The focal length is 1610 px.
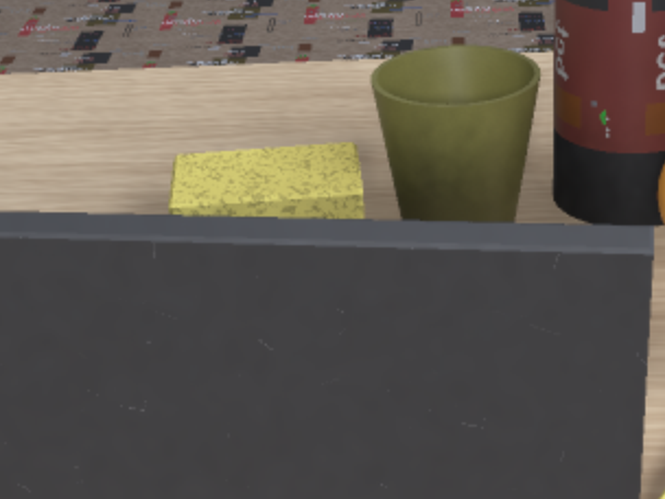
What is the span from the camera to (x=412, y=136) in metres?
0.77

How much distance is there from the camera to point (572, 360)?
40.9 cm

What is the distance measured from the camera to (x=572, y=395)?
1.390 ft

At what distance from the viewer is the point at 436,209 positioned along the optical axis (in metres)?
0.78

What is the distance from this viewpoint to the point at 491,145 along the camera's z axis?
2.504 feet

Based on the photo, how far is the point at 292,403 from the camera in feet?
1.47

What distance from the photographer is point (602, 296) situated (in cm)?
38.4

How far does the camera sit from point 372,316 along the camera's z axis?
1.326ft

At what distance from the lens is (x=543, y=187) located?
844mm
